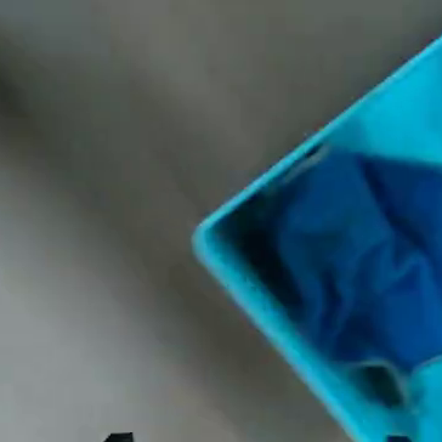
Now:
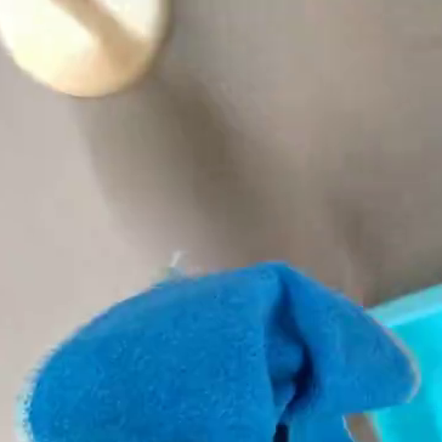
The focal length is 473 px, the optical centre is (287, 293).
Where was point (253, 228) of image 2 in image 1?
[64, 161]
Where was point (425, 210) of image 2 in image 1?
[250, 73]
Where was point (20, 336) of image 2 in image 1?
out of view
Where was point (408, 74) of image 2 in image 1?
out of view
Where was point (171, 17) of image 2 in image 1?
out of view
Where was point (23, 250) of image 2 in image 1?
out of view
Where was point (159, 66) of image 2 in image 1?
out of view
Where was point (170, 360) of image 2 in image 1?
out of view
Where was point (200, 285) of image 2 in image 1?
moved
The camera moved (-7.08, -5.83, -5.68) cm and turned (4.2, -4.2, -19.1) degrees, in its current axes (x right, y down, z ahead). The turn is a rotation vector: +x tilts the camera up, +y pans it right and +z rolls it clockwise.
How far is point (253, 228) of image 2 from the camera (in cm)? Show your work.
Same point in image 1: (64, 161)
Lens distortion: small
With the camera's turn undone = (64, 161) rotated by (-4.2, 4.2, 19.1) degrees = (155, 144)
Disparity in x = 155 − 253 = -98 px
Pixels from centre = 155 − 287 = -132 px
Depth = (focal length × move right − pixels from centre × move ahead) / disparity = (473 × (-7.08) − (-132) × (-5.68)) / (-98) = (-3348.84 − 749.76) / (-98) = -4098.6 / (-98) = 41.8 cm
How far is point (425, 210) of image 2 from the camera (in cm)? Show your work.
Same point in image 1: (250, 73)
Lens distortion: small
With the camera's turn undone = (250, 73) rotated by (-4.2, 4.2, 19.1) degrees = (351, 118)
Disparity in y = 118 − 210 = -92 px
Pixels from centre = 118 − 293 = -175 px
Depth = (focal length × move down − pixels from centre × move ahead) / disparity = (473 × (-5.83) − (-175) × (-5.68)) / (-92) = (-2757.59 − 994) / (-92) = -3751.59 / (-92) = 40.8 cm
